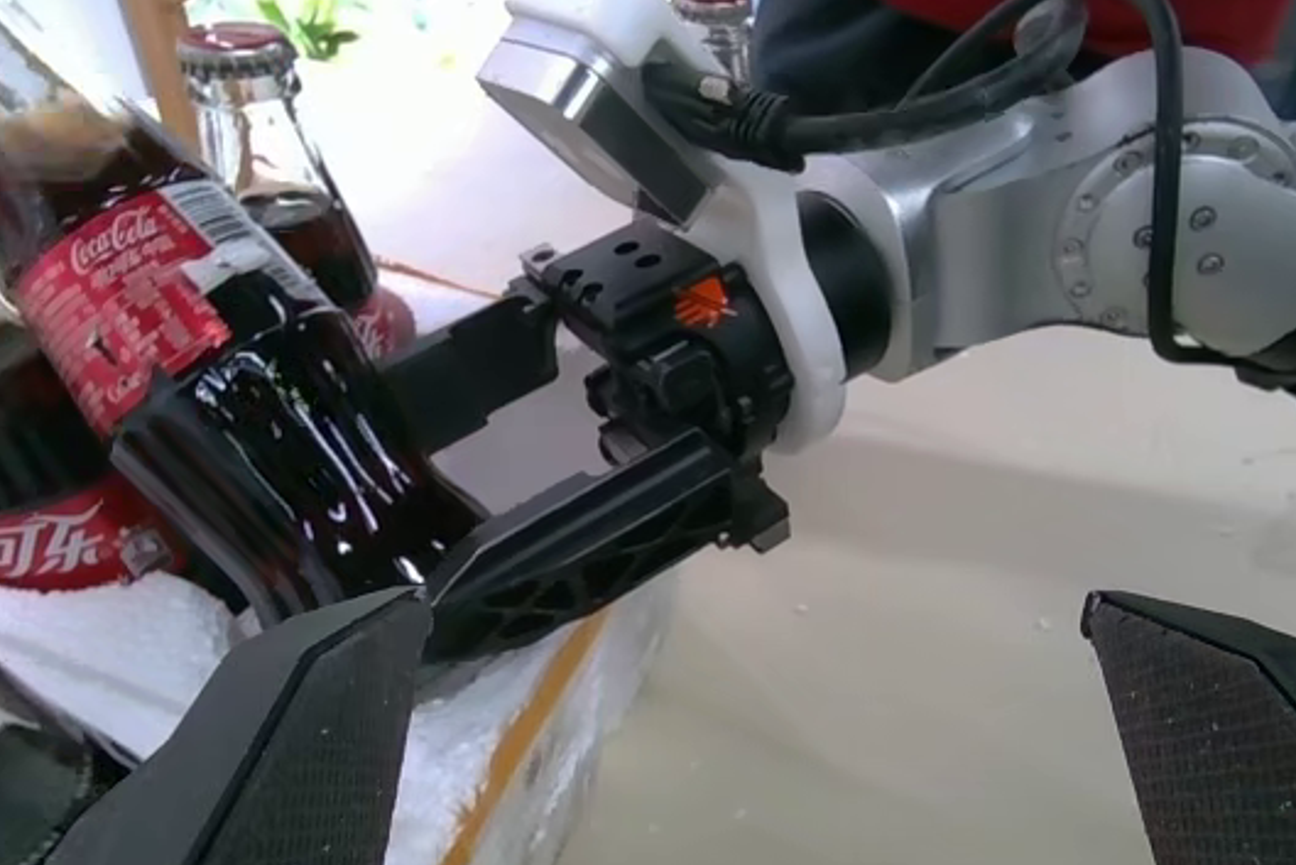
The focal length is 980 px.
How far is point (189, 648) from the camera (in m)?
0.216
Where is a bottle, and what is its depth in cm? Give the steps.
Position in the image: (207, 358)
Edges: (54, 365), (231, 200)
Span in pixels = √((231 - 54)² + (365 - 200)²) = 242 px
Actual span ≈ 4.9 cm
Depth = focal length × actual span / span in pixels = 980 × 4.9 / 242 = 19.8 cm
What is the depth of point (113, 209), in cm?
19.0
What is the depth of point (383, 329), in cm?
29.3
